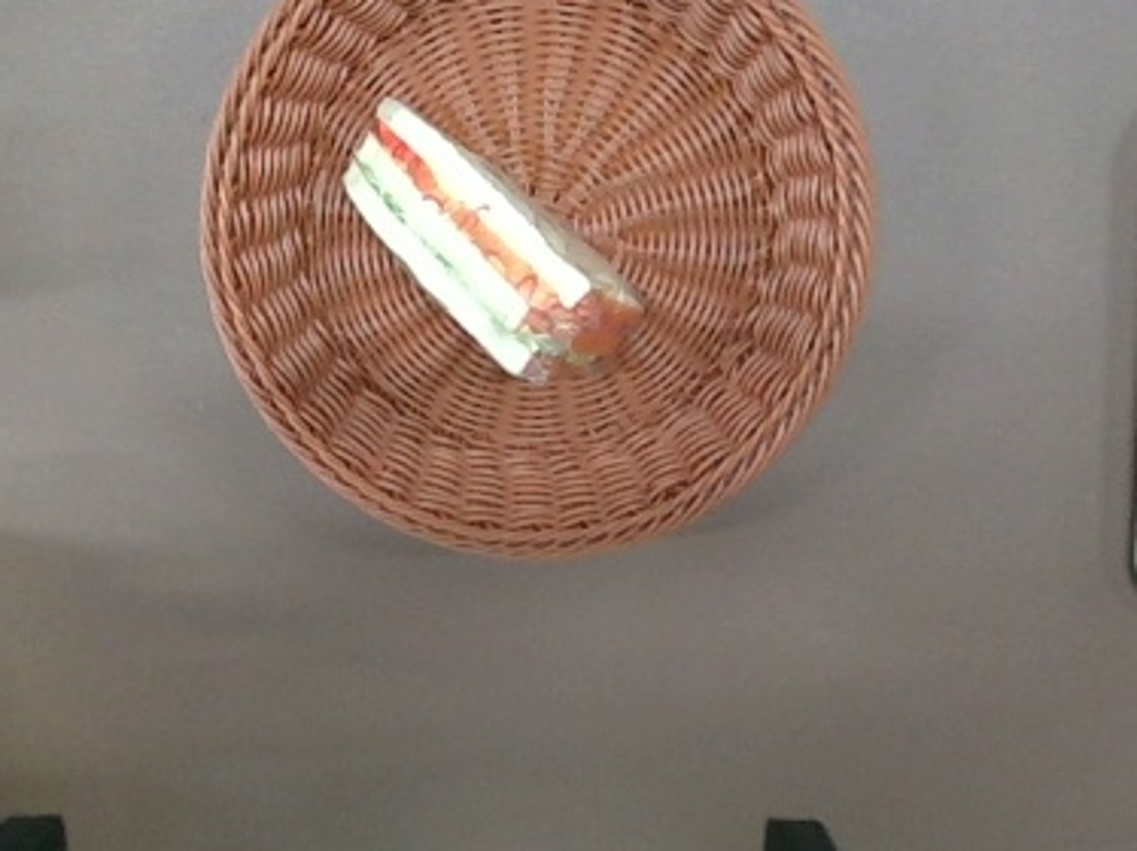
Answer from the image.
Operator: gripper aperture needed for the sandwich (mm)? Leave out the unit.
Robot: 56
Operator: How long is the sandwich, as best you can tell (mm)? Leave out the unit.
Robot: 138
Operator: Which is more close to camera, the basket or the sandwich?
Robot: sandwich
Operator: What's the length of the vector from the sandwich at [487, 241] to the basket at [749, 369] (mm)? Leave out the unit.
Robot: 154
